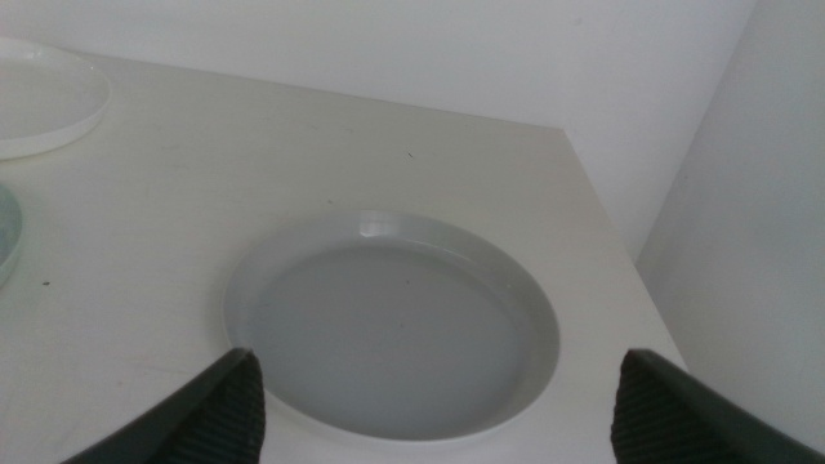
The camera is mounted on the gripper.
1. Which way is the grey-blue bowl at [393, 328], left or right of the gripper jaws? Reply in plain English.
With the gripper as reference, the grey-blue bowl sits to the left.
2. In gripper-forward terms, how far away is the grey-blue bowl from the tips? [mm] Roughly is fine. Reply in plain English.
Looking down the gripper's axis, the fingertips are behind the grey-blue bowl by 197 mm.
